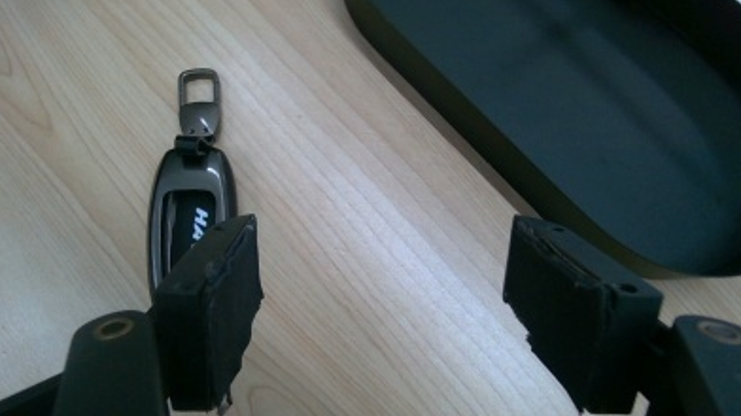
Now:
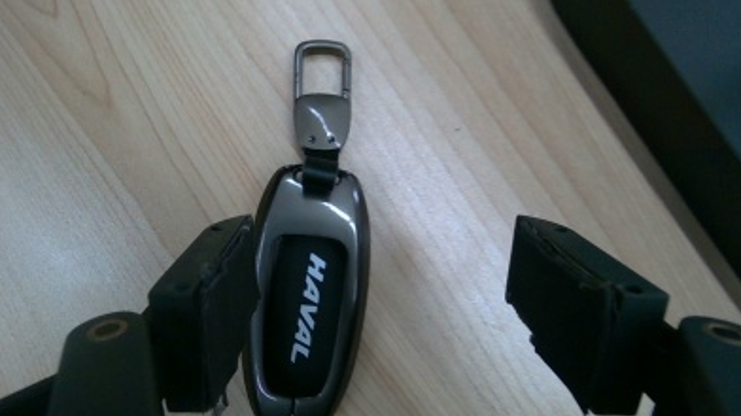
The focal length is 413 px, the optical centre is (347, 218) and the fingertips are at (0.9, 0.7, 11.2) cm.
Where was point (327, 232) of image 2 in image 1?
[200, 187]
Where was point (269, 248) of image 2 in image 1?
[161, 202]
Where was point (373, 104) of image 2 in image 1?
[237, 106]
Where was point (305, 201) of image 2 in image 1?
[184, 168]
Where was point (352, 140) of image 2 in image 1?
[225, 132]
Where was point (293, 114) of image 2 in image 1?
[179, 116]
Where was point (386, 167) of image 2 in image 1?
[251, 148]
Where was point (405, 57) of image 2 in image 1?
[258, 74]
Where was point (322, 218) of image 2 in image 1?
[197, 178]
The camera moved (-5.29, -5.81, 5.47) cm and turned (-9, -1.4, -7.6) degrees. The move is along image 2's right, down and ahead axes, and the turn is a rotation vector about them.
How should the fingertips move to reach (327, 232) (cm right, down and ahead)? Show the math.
In image 1: (200, 187)
Lens distortion: small
Corrected for the turn = (200, 187) rotated by (9, 1.4, 7.6) degrees = (217, 102)
Disparity in y = 102 - 232 = -130 px
Pixels from centre = 102 - 218 = -116 px
Depth = (focal length × move down - pixels from centre × move ahead) / disparity = (413 × (-5.81) - (-116) × 5.47) / (-130) = (-2399.53 - (-634.52)) / (-130) = -1765.01 / (-130) = 13.6 cm
Right of the camera = (x - centre x) × depth / focal length = (327 - 347) × 13.6 / 413 = -0.7 cm
Down from the camera = (y - centre y) × depth / focal length = (232 - 218) × 13.6 / 413 = 0.5 cm
From the fingertips = (right, down, depth) - fingertips = (-0.7, 0.5, 13.6) - (0.9, 0.7, 11.2) = (-1.6, -0.2, 2.4) cm
Would the fingertips close on that exact spot? no
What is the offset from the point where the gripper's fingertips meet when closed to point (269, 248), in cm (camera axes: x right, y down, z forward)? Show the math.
In image 1: (161, 202)
Lens distortion: small
Corrected for the turn = (161, 202) rotated by (9, 1.4, 7.6) degrees = (177, 112)
Disparity in y = 112 - 248 = -136 px
Pixels from centre = 112 - 218 = -106 px
Depth = (focal length × move down - pixels from centre × move ahead) / disparity = (413 × (-5.81) - (-106) × 5.47) / (-136) = (-2399.53 - (-579.82)) / (-136) = -1819.71 / (-136) = 13.4 cm
Right of the camera = (x - centre x) × depth / focal length = (269 - 347) × 13.4 / 413 = -2.5 cm
Down from the camera = (y - centre y) × depth / focal length = (248 - 218) × 13.4 / 413 = 1.0 cm
From the fingertips = (right, down, depth) - fingertips = (-2.5, 1.0, 13.4) - (0.9, 0.7, 11.2) = (-3.4, 0.3, 2.2) cm
Would the fingertips close on that exact spot? no
